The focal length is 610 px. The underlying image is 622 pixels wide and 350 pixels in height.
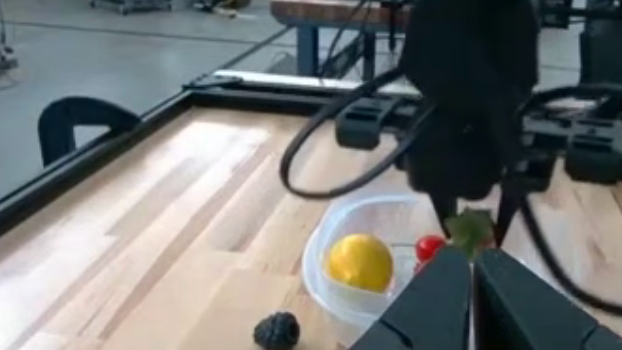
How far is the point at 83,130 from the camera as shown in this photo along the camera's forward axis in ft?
2.30

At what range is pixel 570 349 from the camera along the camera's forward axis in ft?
0.21

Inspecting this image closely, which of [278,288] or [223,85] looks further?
[223,85]

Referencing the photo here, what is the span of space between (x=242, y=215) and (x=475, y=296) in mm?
435

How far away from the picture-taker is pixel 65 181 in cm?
57.0

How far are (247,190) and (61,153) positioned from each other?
9.19 inches

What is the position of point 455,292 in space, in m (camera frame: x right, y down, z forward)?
(0.020, 0.016, 0.082)

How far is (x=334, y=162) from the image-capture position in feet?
2.10

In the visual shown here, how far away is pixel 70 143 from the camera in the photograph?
0.68 meters

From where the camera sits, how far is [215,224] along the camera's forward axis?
0.50m

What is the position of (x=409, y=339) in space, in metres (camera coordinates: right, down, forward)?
(0.011, 0.019, 0.069)

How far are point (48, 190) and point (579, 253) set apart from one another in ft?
1.45

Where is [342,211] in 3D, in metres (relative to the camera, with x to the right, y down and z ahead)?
(0.026, 0.029, 0.492)

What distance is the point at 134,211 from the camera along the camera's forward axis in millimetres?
516

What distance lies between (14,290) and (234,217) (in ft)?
0.51

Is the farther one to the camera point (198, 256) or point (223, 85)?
point (223, 85)

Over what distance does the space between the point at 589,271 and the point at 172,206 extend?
338 mm

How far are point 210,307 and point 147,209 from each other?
0.471 feet

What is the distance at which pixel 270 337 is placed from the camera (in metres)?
0.37

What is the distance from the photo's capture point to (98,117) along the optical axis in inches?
26.66
